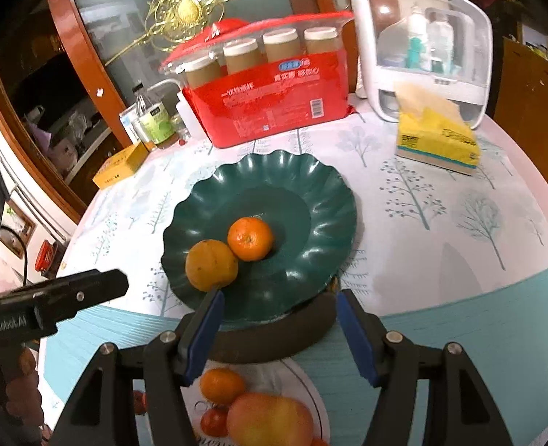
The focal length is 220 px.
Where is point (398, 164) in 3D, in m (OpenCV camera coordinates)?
(0.180, -0.087, 0.279)

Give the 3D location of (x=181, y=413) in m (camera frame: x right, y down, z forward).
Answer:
(-0.026, 0.052, 0.040)

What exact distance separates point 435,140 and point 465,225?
0.12m

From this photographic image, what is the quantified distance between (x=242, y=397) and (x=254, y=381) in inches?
1.95

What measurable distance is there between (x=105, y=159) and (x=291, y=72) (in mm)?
1518

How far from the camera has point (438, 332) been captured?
5.69 inches

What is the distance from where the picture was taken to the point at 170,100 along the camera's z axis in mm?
469

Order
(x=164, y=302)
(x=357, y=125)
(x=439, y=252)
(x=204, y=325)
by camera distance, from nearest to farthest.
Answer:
(x=204, y=325), (x=439, y=252), (x=164, y=302), (x=357, y=125)

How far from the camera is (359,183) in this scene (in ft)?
0.91

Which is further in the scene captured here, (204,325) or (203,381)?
(203,381)

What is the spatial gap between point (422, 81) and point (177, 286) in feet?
1.50

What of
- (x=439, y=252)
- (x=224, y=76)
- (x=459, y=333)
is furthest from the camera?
(x=224, y=76)

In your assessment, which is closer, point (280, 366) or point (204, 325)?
point (204, 325)

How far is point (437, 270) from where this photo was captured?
0.18 metres

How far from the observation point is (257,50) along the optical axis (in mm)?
271

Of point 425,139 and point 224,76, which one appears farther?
point 224,76

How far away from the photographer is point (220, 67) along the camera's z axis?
0.29 metres

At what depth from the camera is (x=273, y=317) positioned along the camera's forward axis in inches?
7.04

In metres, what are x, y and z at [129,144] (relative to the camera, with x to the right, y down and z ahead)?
(-0.506, -0.280, 0.626)

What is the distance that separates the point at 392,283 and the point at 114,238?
1.506 ft

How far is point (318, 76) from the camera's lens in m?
0.30

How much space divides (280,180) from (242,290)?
0.520 feet

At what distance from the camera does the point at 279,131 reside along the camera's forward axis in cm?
39.8
